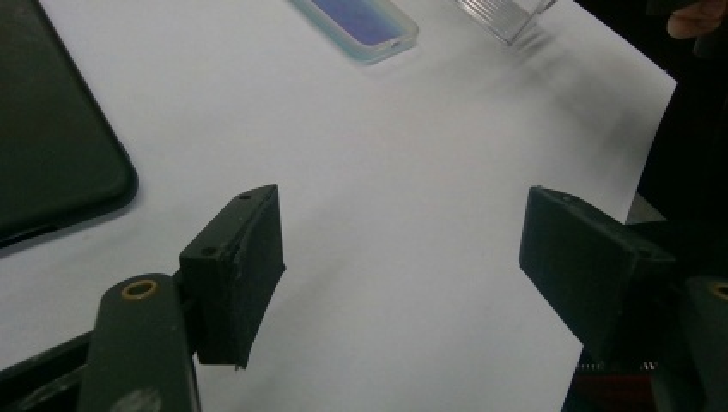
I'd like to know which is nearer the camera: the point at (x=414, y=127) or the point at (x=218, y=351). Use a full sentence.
The point at (x=414, y=127) and the point at (x=218, y=351) differ in depth, and the closer of them is the point at (x=218, y=351).
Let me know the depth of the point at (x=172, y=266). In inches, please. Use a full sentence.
The distance from the camera to the point at (x=172, y=266) is 5.5 inches.
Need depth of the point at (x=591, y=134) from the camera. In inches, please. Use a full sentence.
The camera is separated from the point at (x=591, y=134) by 12.5 inches.
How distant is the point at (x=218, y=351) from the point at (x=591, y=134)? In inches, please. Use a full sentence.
A straight line from the point at (x=591, y=134) to the point at (x=218, y=351) would be 13.6 inches long.
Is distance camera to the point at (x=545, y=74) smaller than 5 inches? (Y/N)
N
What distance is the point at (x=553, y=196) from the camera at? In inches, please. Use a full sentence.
The point at (x=553, y=196) is at a depth of 3.8 inches.
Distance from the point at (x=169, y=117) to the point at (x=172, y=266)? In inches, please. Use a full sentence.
distance from the point at (x=172, y=266) to the point at (x=169, y=117) is roughly 2.9 inches
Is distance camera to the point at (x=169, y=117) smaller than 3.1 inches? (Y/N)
N
